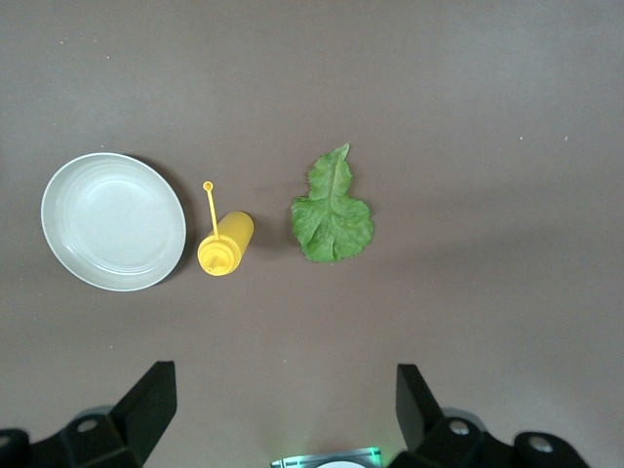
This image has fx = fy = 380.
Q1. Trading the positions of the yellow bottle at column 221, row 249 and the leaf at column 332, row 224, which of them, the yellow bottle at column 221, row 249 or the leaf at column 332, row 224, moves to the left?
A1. the leaf

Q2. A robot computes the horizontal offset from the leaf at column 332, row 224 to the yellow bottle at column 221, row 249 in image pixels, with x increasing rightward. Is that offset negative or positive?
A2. negative

